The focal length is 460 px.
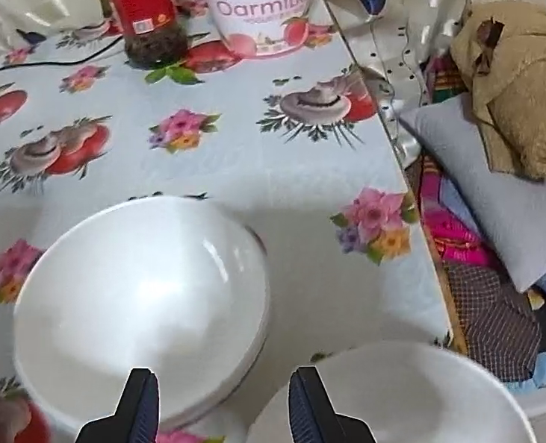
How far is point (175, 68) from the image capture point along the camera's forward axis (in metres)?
0.43

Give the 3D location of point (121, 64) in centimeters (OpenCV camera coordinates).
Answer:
(-15.8, -17.2, 45.4)

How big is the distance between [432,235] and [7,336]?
478 mm

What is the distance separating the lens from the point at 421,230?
25.7 cm

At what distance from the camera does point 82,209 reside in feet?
1.03

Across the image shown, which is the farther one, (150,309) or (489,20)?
(489,20)

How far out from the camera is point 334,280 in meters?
0.25

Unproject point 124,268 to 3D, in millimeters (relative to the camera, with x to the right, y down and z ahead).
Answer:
(-70, 22, 209)

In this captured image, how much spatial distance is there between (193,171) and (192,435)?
0.606ft

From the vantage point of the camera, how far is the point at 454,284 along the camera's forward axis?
524 millimetres

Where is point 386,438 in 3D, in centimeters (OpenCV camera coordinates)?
(4.8, 8.6, 16.7)

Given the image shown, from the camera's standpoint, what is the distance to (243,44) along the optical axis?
408 mm

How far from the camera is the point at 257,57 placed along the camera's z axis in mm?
416

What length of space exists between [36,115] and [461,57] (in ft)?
1.64

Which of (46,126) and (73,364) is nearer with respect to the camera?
(73,364)

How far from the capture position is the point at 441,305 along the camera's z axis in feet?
0.75

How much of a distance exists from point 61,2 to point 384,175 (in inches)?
18.12

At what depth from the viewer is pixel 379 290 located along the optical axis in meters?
0.24

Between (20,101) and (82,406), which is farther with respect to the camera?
(20,101)

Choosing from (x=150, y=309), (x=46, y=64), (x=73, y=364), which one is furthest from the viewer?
(x=46, y=64)

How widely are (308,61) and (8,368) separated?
35.0 centimetres

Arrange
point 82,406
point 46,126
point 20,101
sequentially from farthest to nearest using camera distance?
point 20,101
point 46,126
point 82,406

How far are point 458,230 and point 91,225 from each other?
0.46m
